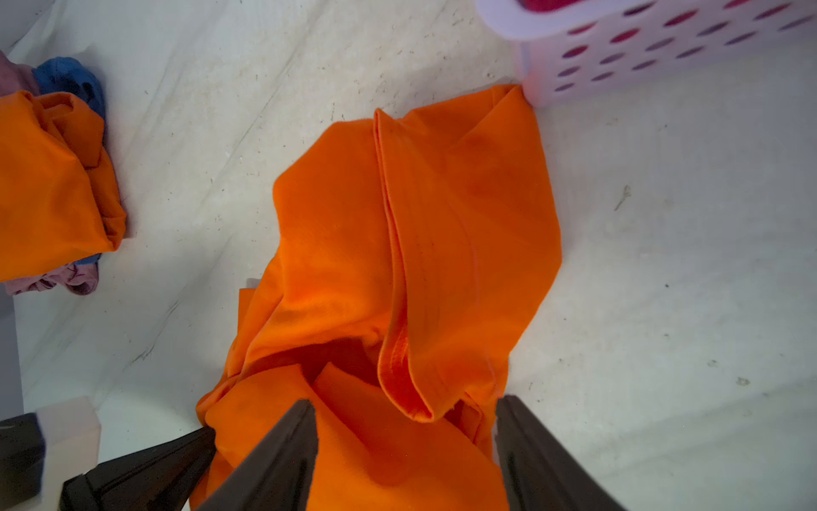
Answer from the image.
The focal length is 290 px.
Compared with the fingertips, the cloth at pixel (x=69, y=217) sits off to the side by 33.8 centimetres left.
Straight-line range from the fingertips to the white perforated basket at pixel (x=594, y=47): 13.5 centimetres.
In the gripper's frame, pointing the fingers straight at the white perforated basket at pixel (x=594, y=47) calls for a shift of 6.6 centimetres right and 10.2 centimetres up.
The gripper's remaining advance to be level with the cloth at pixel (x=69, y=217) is 20.4 centimetres.
